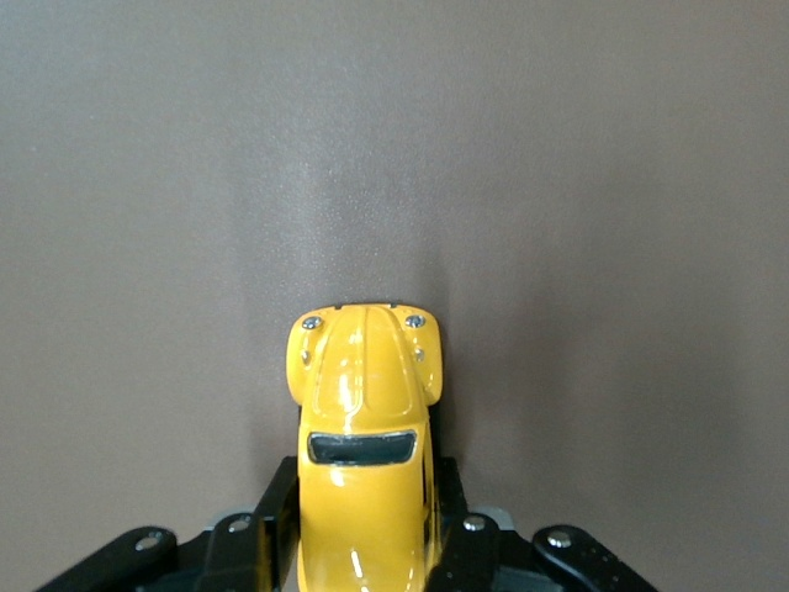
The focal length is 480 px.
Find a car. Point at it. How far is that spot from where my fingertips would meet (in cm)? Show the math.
Where the fingertips would meet: pixel (368, 482), depth ≈ 16.4 cm
Car: pixel (365, 376), depth ≈ 13.3 cm
Forward = object depth − fingertip depth = 13.3 − 16.4 = -3.1 cm
Right of the fingertips ≈ 0.1 cm
Down from the fingertips ≈ -4.1 cm
Total distance = √(forward² + right² + down²) = √((-3.1)² + 0.1² + (-4.1)²) = 5.1 cm
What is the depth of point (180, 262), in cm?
16.0
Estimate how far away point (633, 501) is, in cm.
15.2
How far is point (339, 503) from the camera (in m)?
0.127
